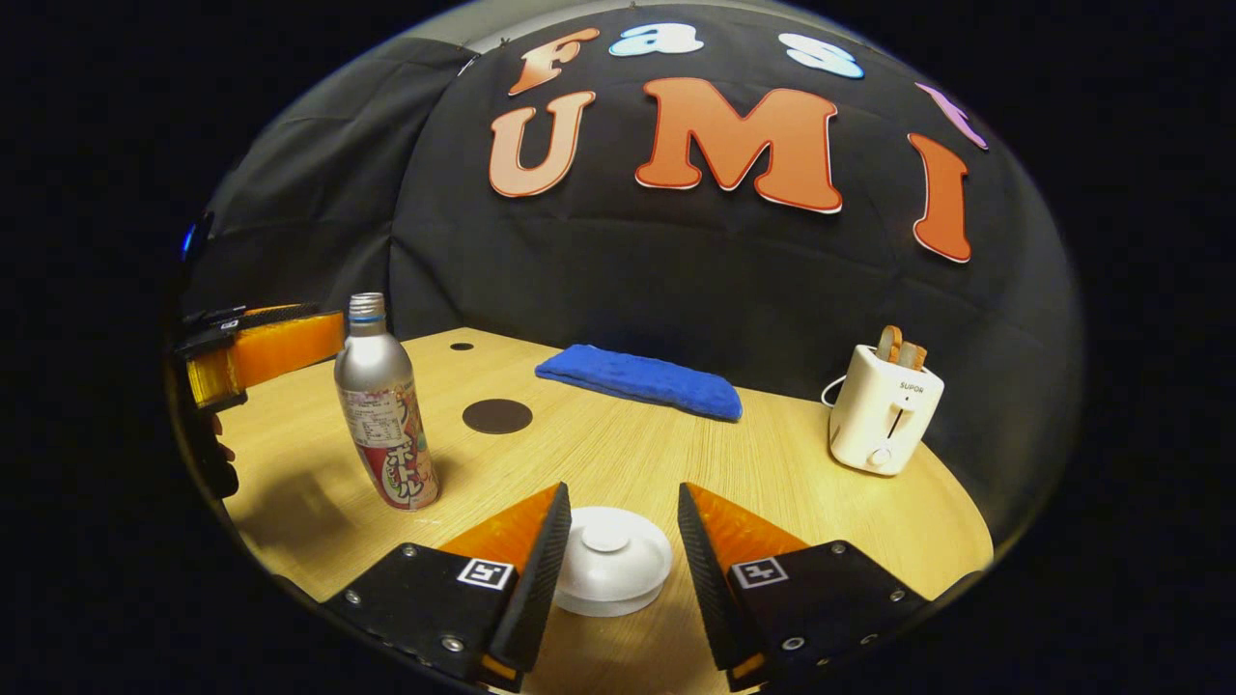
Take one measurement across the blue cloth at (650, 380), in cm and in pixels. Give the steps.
True span ≈ 35.8 cm
Opposite edges: (550, 358), (739, 400)
Apparent span = √((739 − 550)² + (400 − 358)²) = 194 px
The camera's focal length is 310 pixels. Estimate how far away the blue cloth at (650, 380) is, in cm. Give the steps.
Depth = focal length × true span ÷ apparent span = 310 × 35.8 ÷ 194 = 57.2 cm
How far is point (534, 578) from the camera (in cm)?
7.3
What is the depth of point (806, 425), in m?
0.448
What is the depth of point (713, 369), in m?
0.592
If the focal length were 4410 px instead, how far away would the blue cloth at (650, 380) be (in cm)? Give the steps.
Depth = focal length × true span ÷ apparent span = 4410 × 35.8 ÷ 194 = 813.8 cm
